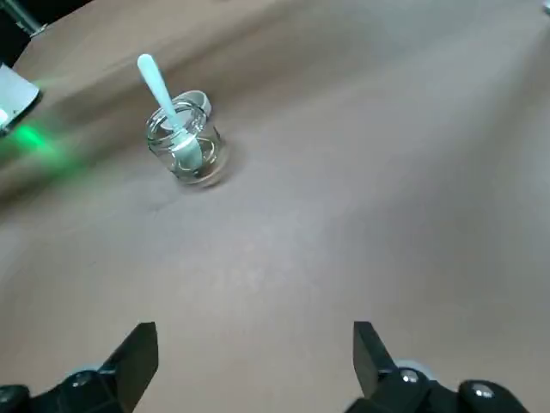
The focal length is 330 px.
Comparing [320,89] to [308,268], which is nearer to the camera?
[308,268]

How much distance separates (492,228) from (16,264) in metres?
0.59

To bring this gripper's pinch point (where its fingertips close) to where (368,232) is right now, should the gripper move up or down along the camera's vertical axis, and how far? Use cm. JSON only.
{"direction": "up", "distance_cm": 3.2}

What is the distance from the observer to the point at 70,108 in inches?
28.53

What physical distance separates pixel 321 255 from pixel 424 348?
11.0 centimetres

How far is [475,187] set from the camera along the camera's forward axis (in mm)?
288

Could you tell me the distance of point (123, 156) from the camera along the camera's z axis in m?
0.54

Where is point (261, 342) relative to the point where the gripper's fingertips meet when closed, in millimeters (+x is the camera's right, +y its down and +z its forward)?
(-4, 60, 127)

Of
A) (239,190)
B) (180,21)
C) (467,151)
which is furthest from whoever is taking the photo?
(180,21)

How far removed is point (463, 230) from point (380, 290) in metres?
0.09

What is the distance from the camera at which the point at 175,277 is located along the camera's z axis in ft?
1.17

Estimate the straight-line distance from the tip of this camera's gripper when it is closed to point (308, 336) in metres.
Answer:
0.13

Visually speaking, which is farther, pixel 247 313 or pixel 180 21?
pixel 180 21

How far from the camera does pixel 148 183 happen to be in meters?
0.47

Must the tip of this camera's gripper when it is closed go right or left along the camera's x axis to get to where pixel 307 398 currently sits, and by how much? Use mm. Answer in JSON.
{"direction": "right", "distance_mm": 32}

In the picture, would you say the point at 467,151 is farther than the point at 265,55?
No

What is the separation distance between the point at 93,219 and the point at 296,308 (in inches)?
13.31

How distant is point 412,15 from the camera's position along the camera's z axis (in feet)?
1.49

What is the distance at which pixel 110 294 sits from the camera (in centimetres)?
37.9

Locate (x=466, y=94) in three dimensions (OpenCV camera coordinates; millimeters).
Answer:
(199, -119, 346)

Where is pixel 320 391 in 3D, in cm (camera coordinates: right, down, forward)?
(3.3, 13.7, 24.6)

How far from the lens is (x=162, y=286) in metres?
0.36

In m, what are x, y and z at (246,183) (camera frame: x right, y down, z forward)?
(-0.035, -0.029, 0.395)

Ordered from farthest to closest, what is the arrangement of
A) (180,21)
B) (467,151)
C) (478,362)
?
(180,21), (467,151), (478,362)

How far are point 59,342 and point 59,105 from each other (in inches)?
23.99

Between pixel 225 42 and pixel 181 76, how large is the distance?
104 mm

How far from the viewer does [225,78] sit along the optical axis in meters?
0.55
